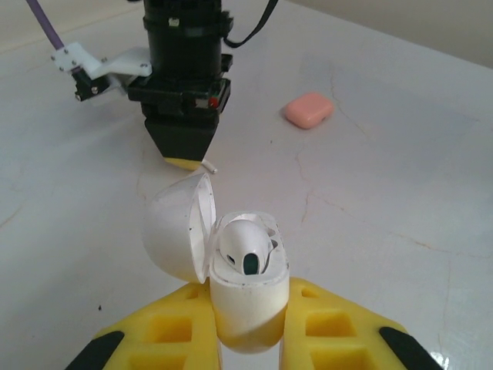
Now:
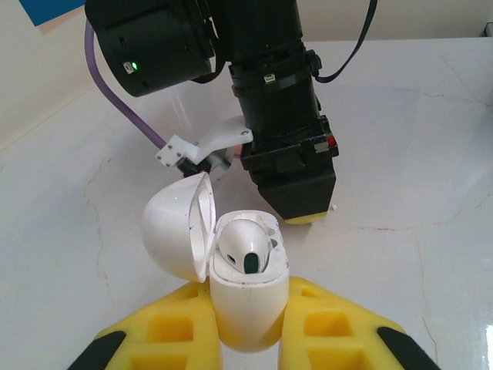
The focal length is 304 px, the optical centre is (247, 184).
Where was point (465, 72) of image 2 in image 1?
out of view
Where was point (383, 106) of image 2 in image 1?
[447, 127]
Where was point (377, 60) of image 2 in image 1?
[452, 79]
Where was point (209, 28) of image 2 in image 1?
moved
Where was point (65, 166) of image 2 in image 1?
hidden
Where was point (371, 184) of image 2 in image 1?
[419, 198]
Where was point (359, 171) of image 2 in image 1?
[410, 182]
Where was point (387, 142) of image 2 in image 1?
[444, 163]
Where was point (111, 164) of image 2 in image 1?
hidden
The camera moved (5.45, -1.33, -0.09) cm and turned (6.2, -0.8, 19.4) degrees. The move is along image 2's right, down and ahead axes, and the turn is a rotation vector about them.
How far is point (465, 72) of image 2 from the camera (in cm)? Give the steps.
Same point in image 1: out of view, so can't triangulate
Depth: about 42.3 cm
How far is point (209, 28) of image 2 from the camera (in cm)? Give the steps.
Same point in image 1: it moved, so can't triangulate
Depth: about 19.8 cm
